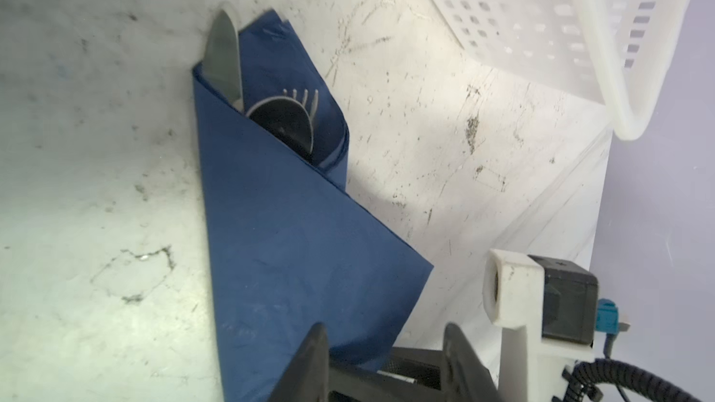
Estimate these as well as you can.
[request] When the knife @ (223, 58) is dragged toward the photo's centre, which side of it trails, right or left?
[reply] left
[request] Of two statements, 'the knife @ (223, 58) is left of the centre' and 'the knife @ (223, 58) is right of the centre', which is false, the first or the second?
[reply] the second
